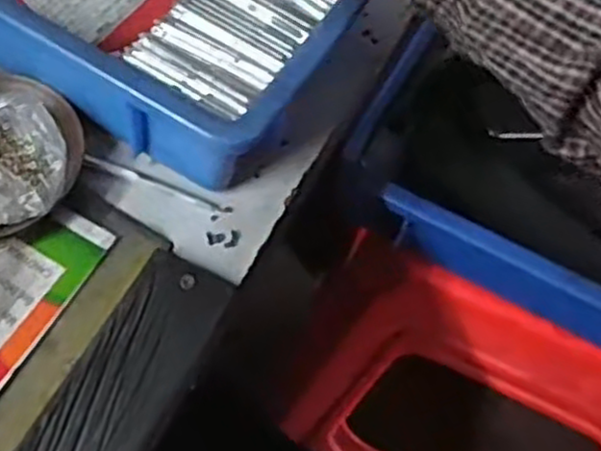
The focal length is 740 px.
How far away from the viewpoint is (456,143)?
584 millimetres

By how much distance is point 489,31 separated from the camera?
1.190 feet

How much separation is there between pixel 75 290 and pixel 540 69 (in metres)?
0.248

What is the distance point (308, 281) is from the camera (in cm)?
115.2

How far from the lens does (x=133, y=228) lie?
405 mm

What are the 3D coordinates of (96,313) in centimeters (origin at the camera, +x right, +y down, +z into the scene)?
(-10.5, 4.5, 37.6)

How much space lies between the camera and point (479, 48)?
370 millimetres

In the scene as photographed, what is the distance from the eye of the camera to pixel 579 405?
24.56 inches

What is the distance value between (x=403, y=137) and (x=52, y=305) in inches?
12.71

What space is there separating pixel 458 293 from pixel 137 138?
286 mm

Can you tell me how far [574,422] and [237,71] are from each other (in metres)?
0.394

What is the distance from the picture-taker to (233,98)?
1.399 feet

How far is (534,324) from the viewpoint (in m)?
0.577

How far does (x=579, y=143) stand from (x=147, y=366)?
9.40 inches

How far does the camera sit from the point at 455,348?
2.083 feet

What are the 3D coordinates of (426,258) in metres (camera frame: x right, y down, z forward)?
(0.087, 0.021, 0.581)

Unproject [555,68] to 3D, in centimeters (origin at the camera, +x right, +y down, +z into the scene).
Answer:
(11.1, -7.2, 36.0)
